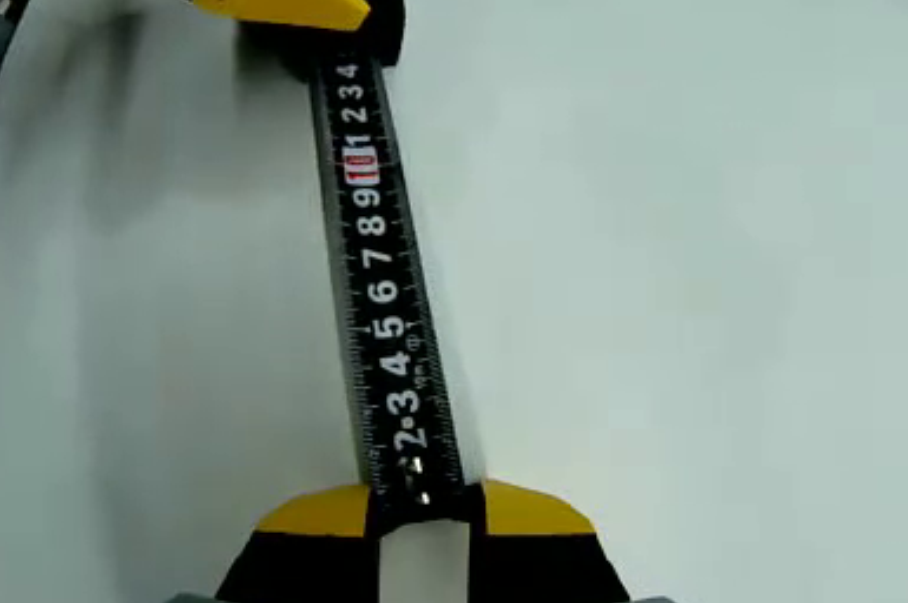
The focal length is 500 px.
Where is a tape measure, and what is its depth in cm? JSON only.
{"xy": [397, 380], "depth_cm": 11.6}
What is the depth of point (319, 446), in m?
0.13
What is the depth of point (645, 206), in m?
0.15
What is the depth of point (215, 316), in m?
0.15
